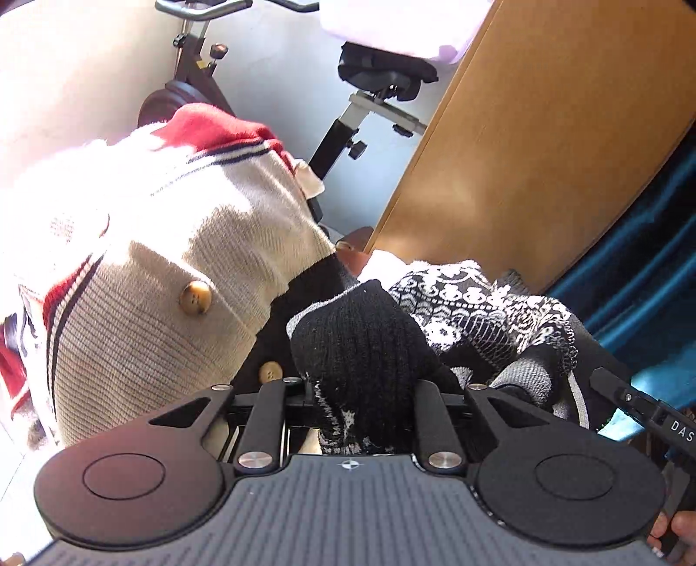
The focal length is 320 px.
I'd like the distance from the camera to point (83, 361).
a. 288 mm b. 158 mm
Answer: b
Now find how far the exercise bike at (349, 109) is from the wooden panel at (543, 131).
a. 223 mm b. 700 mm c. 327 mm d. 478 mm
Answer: d
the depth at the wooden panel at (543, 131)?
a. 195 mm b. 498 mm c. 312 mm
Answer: c
